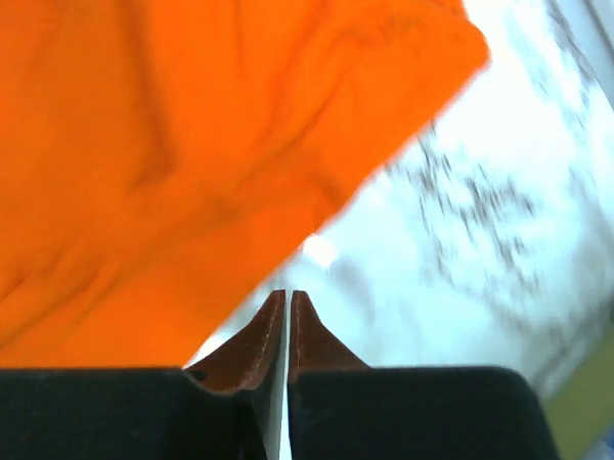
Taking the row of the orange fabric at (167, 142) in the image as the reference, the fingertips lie below it.
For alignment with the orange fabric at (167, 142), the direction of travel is left.
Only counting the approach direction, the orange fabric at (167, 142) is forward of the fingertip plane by 6.9cm.
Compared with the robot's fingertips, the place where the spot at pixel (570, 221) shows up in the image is higher.
